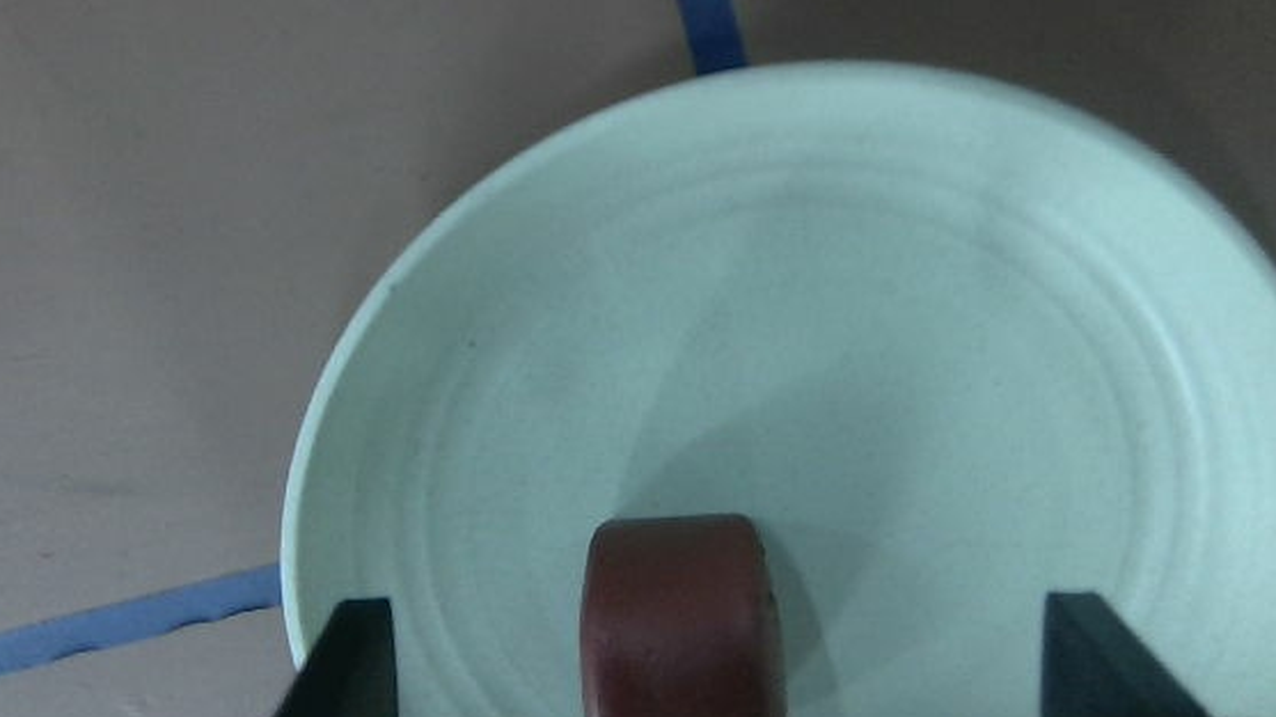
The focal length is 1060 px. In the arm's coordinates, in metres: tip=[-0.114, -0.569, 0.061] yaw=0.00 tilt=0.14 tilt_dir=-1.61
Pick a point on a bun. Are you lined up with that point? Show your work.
Bun: at (676, 649)
Going straight down, the gripper lands at: (691, 452)
Error right in the image ≈ -0.004 m
Error up in the image ≈ -0.022 m
Image right, in the arm's axes = (cos(yaw), sin(yaw)) = (cos(0.00), sin(0.00)) = (1.000, 0.000)
Image up, in the arm's axes = (-sin(yaw), cos(yaw)) = (0.000, 1.000)
Move = error right · image right + error up · image up = -0.004 · (1.000, 0.000) + (-0.022) · (0.000, 1.000) = (-0.004, -0.022) m
New position = tip + move = (-0.114, -0.569) + (-0.004, -0.022) = (-0.118, -0.591) m
Distance to move = √((-0.004)² + (-0.022)²) = 0.022 m
Lined up (within 0.02 m)? 0.022 ≥ 0.02, so no
